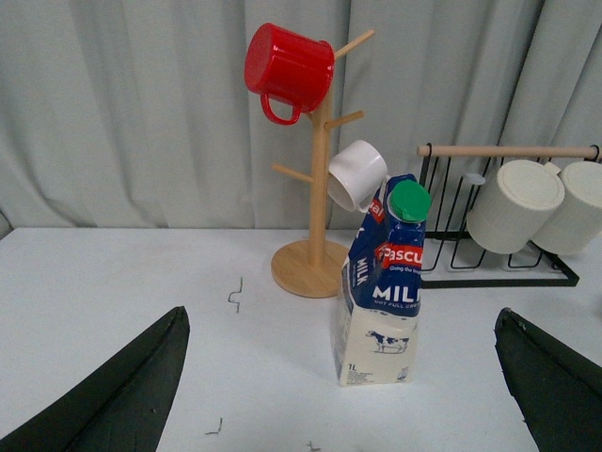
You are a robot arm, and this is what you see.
Q: Someone says the cup @ 358,169 is farther from the camera than the cap @ 410,201. Are they right?
A: Yes.
Q: If the cap @ 410,201 were laid flat and centered on top of the red mug @ 289,66, would it overhang the edges?
A: No.
Q: In the camera image, which one lacks the other on its right side: the cap @ 410,201 or the red mug @ 289,66?
A: The cap.
Q: If a gripper carried one of them right in front of its camera, which would leave less of the scene visible, the red mug @ 289,66 or the cap @ 410,201?
A: The red mug.
Q: Is the cap @ 410,201's pixel x-coordinate less than half the image width?
A: No.
Q: Which of the cup @ 358,169 or the red mug @ 289,66 sits with a smaller gap to the image's upper border?
A: The red mug.
